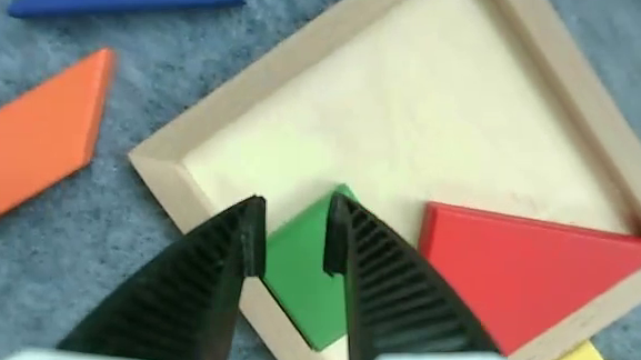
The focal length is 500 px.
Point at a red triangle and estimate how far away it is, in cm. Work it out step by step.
Pixel: (519, 261)
Opposite edges: (513, 353), (535, 221)
Apparent span = sqrt((535 - 513)^2 + (353 - 221)^2) = 134 px
True span: about 3.9 cm
Depth = focal length * true span / apparent span = 500 * 3.9 / 134 = 14.6 cm
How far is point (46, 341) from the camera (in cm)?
15.2
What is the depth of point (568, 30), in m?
0.148
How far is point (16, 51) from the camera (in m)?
0.147
